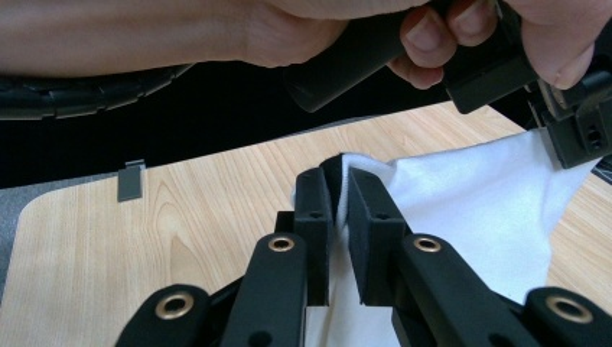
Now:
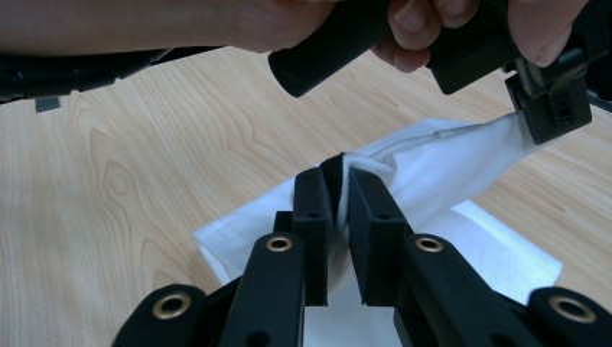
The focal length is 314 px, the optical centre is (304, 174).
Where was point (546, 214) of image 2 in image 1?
out of view
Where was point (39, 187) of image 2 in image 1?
[114, 320]
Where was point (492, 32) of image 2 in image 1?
moved
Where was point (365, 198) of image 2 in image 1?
on the gripper
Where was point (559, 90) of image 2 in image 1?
moved
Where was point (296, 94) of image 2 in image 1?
moved
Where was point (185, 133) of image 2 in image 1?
hidden
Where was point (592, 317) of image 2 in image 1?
on the gripper
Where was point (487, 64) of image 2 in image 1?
moved
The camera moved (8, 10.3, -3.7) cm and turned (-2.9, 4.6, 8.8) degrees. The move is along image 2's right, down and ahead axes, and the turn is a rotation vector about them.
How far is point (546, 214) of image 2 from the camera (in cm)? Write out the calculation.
Match in image 1: out of view, so can't triangulate
Depth ≈ 24.8 cm
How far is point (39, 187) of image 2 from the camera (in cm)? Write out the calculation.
Match in image 1: (114, 320)
Lens distortion: small
Corrected for the turn = (114, 320) rotated by (2.9, -4.6, -8.8) degrees = (108, 338)
Parallax in y = 338 - 187 = 151 px
Pixels from centre = 338 - 174 = 164 px
Depth = (focal length × move down - pixels from centre × move ahead) / parallax = (314 × 10.3 - 164 × (-3.7)) / 151 = (3234.2 - (-606.8)) / 151 = 3841 / 151 = 25.4 cm
